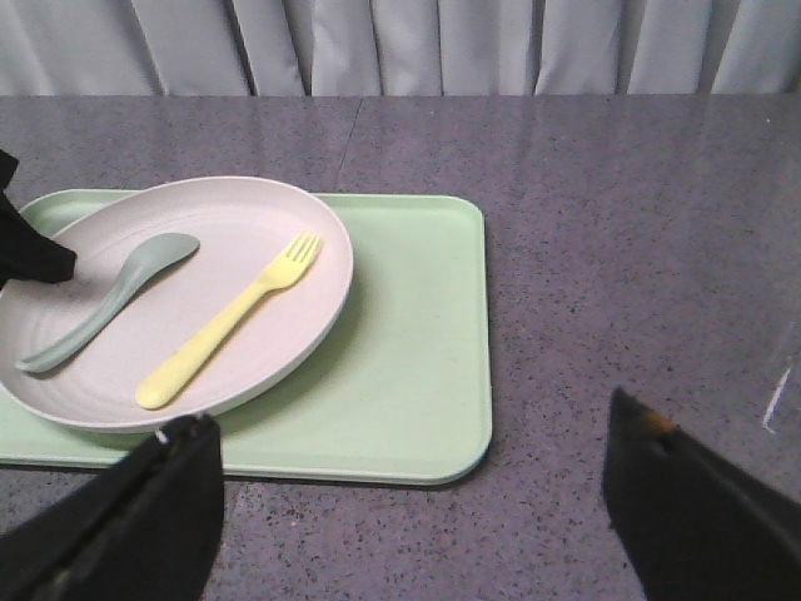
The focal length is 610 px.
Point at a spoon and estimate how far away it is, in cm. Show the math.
Position in the image: (107, 301)
Edges: (24, 371), (183, 234)
Size in the image = √((183 - 24)² + (371 - 234)²) = 210 px
Real size ≈ 14.9 cm
Depth = focal length · real size / size in the image = 610 · 14.9 / 210 = 43.3 cm
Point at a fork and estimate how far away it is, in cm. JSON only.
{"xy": [224, 323], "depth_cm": 40.2}
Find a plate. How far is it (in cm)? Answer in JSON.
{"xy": [237, 249], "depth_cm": 46.7}
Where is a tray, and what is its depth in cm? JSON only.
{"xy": [413, 376], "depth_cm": 36.7}
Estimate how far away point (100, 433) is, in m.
0.343
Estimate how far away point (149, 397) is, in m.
0.353
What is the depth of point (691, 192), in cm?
52.1
